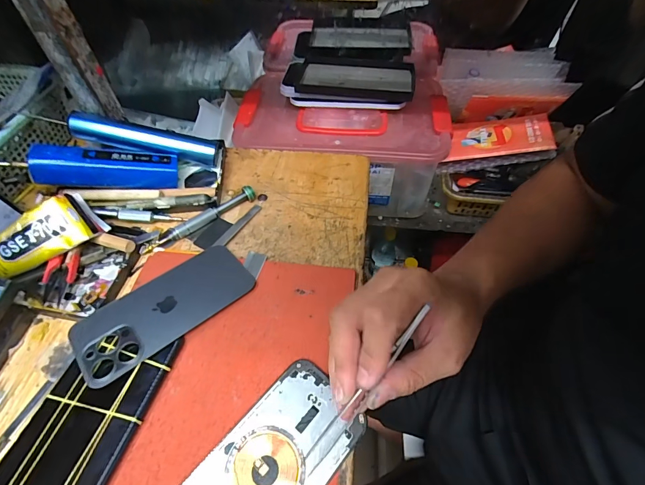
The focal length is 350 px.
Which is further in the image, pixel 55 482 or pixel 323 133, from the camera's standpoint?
pixel 323 133

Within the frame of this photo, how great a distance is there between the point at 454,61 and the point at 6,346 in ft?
2.152

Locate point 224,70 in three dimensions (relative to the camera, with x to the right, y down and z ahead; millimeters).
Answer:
(-208, -367, 746)

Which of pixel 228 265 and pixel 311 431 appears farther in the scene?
pixel 228 265

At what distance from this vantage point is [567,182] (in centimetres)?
35.2

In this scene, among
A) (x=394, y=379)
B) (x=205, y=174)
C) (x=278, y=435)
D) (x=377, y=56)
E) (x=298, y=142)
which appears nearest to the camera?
(x=394, y=379)

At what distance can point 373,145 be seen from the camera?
0.483 m

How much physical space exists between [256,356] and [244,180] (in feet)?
0.690

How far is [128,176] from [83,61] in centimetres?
11.6

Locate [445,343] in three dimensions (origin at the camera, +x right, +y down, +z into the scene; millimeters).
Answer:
(82, 67, 235)

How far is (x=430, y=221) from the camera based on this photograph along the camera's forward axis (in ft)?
1.959

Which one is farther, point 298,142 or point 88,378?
point 298,142

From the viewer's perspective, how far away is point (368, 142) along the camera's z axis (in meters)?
0.488

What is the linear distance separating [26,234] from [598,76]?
28.68 inches

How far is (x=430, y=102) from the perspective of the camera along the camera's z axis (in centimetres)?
54.0

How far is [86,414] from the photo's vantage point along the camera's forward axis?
10.02 inches

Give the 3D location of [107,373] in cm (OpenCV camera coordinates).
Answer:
(-16.0, 9.8, 26.7)

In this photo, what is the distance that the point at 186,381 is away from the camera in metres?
0.277

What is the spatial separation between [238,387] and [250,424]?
0.031m

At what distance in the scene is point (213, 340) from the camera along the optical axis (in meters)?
0.295

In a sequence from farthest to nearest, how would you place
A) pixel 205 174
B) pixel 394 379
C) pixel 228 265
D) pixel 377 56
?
pixel 377 56, pixel 205 174, pixel 228 265, pixel 394 379

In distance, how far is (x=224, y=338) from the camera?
0.972 feet

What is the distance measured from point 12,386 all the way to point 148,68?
63.7 cm
